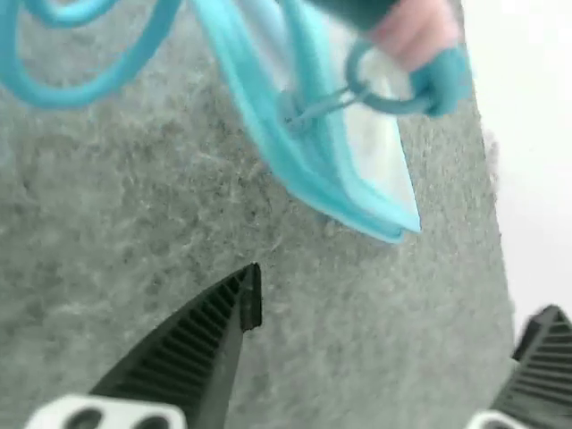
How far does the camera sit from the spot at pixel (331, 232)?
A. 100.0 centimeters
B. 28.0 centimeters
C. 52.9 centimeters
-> B.
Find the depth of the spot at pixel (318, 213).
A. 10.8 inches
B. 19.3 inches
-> A.
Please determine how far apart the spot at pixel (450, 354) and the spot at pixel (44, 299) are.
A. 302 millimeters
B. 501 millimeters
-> A.
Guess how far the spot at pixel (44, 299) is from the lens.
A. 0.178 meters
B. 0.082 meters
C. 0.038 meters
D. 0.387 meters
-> A.
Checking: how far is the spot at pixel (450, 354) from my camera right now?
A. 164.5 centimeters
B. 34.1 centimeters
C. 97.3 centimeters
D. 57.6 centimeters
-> B.
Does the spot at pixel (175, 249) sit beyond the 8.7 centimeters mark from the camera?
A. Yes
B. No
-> A.
